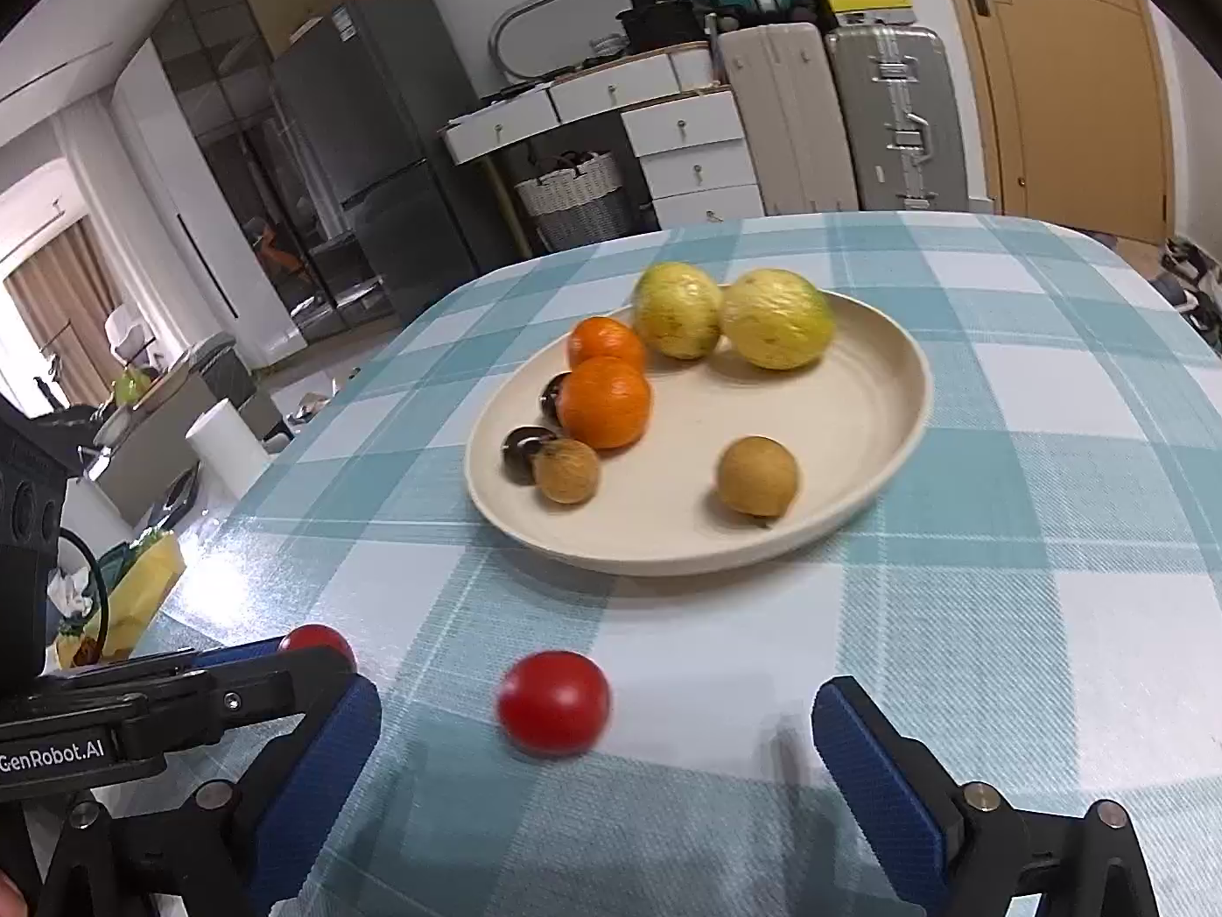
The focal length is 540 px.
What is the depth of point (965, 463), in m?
0.174
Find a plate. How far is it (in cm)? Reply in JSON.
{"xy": [854, 412], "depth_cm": 20.8}
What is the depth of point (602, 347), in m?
0.246
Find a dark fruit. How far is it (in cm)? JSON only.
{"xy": [523, 445], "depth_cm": 23.0}
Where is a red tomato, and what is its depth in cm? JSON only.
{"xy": [552, 697], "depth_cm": 13.9}
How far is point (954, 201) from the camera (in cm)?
114.1
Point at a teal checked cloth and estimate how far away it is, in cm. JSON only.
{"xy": [1049, 603], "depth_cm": 12.5}
